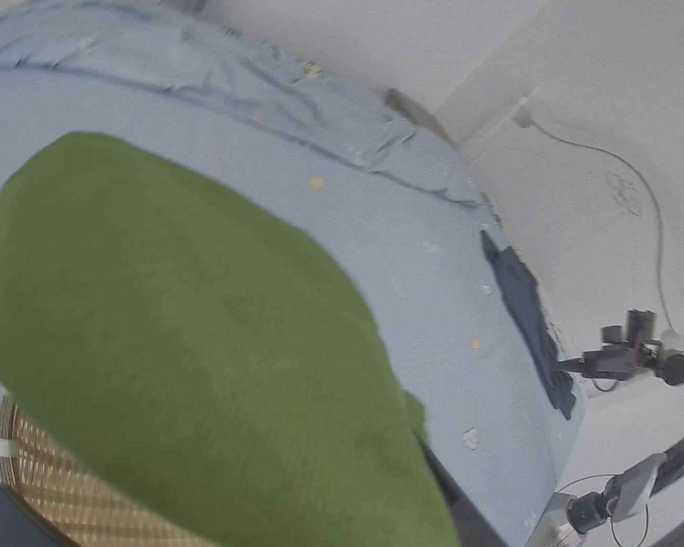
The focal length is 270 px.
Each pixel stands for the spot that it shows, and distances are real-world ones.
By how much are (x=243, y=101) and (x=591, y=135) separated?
4.453 ft

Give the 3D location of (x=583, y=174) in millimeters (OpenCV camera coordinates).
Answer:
(1030, -433, 838)

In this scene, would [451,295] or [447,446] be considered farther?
[451,295]

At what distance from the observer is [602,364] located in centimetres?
31.0

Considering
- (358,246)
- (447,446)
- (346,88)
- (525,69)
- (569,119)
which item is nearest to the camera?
(447,446)

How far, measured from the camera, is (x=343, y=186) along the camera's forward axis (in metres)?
0.538

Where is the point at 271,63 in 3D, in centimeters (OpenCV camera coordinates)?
(-20.6, -57.4, 61.4)

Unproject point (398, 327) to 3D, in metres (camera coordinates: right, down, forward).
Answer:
(0.090, 0.086, 0.414)

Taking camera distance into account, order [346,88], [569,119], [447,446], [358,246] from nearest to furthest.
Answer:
1. [447,446]
2. [358,246]
3. [346,88]
4. [569,119]

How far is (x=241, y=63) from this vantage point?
18.11 inches

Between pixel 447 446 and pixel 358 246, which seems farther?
pixel 358 246

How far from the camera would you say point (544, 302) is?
96.6 centimetres

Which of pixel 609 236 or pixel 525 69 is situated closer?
pixel 609 236

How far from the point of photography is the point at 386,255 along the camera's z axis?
1.627ft

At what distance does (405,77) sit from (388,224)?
142.4 centimetres

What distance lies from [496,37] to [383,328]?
1.977 m

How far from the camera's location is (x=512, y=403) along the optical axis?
0.487 meters

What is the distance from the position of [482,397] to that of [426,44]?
1.785 m

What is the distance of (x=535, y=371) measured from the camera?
0.626 m

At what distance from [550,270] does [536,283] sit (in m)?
0.108

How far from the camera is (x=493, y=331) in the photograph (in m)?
0.590

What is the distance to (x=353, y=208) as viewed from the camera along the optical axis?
51.6 cm

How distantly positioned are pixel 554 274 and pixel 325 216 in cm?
107.3
